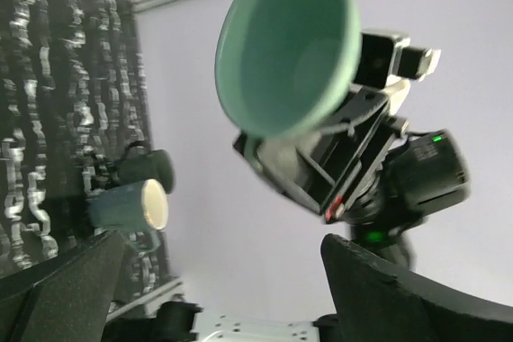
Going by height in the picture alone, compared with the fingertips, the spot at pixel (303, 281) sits lower.
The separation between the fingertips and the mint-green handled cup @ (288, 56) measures 13 cm.
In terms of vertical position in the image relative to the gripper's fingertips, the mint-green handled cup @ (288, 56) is further up.
